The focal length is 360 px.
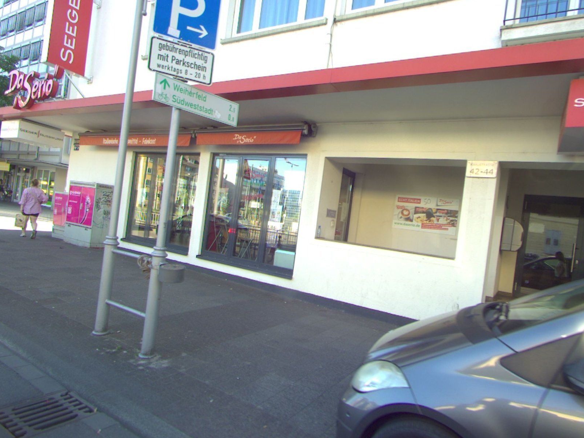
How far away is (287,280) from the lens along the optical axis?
23.3 feet

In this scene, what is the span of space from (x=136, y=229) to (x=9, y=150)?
1208 inches

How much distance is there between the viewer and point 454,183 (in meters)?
7.36

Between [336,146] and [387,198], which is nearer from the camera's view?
[336,146]

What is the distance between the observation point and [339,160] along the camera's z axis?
690 centimetres

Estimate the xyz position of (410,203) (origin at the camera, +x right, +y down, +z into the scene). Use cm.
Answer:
(264, -34, 786)

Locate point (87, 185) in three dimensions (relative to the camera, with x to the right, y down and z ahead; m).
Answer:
(-5.66, -0.89, 10.41)

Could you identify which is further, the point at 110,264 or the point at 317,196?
the point at 110,264

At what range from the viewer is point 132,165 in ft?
33.7

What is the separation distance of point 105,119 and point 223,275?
4.92 metres

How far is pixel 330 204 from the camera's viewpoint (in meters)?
7.19

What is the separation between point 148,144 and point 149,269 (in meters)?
3.04

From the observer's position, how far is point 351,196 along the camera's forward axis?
8.43m

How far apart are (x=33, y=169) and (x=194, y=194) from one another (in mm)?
27979

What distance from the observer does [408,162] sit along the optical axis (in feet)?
20.2

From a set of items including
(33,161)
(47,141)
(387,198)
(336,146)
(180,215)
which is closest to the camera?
(336,146)

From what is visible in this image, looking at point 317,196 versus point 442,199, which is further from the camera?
point 442,199

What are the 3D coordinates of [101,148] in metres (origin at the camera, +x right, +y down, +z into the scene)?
(-5.60, -2.01, 11.10)

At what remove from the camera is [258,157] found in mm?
7777

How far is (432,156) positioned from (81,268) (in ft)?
22.9

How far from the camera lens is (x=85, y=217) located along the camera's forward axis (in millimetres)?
10316

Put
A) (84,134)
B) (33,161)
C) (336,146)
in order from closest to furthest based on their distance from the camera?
(336,146), (84,134), (33,161)

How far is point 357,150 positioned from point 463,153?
1.79m
